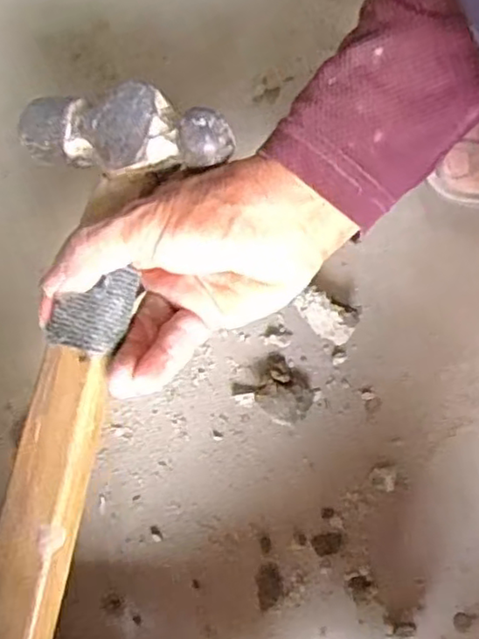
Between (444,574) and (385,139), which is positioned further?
(444,574)

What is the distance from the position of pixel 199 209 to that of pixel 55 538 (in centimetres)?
16.4

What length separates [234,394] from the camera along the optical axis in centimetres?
39.5

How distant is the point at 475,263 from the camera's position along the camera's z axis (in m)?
0.423

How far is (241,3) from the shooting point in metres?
0.462

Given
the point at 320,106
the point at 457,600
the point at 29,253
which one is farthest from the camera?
the point at 29,253

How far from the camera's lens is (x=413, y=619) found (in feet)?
1.200

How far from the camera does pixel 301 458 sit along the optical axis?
38.9 centimetres

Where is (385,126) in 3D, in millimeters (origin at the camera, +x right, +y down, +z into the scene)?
(61, -82, 282)

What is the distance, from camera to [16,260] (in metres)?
0.408

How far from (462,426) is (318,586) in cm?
12.8

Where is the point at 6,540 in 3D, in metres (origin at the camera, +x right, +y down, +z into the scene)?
(-0.109, 0.104, 0.297)

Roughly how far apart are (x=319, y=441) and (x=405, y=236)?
0.143 metres

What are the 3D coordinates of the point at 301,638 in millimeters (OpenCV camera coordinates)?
(35, 182, 363)

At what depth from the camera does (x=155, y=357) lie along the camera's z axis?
0.973 ft

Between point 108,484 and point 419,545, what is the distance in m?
0.185

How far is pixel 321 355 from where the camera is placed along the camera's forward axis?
0.405 meters

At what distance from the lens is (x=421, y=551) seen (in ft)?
1.226

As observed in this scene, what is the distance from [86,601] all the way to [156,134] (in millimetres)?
258

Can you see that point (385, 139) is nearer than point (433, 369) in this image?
Yes

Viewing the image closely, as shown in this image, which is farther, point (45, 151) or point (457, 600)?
point (457, 600)

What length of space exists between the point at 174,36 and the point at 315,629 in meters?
0.392

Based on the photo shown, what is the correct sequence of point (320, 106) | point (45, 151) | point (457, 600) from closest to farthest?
point (320, 106), point (45, 151), point (457, 600)
